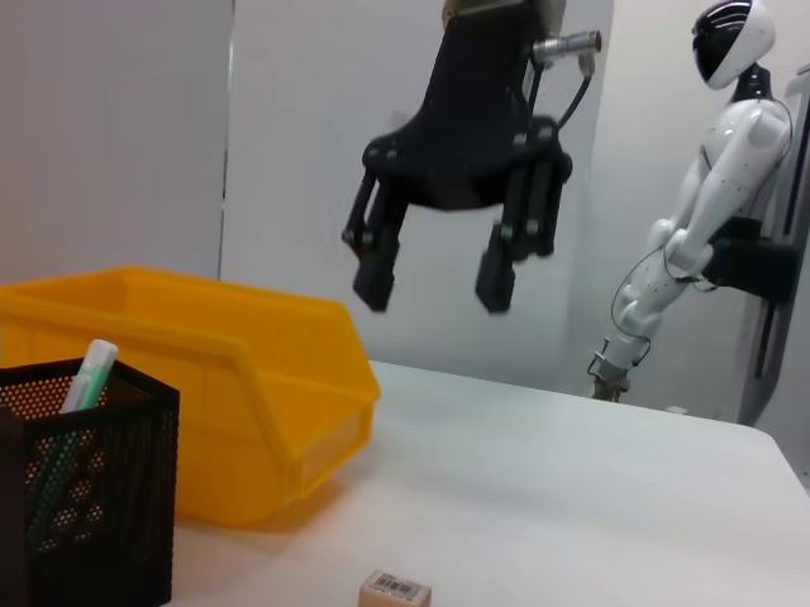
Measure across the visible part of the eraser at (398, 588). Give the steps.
Real size ~ 3.5 cm
Endpoints: (361, 588), (429, 588)
Size in the image = 429 - 361 = 68 px
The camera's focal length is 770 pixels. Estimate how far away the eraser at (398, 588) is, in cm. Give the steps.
Distance = focal length * real size / size in the image = 770 * 3.5 / 68 = 39.6 cm
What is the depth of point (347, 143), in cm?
83.5
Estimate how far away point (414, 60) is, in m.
0.81
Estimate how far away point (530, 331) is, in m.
0.84
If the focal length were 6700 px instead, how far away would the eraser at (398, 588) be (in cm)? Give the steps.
Distance = focal length * real size / size in the image = 6700 * 3.5 / 68 = 344.9 cm
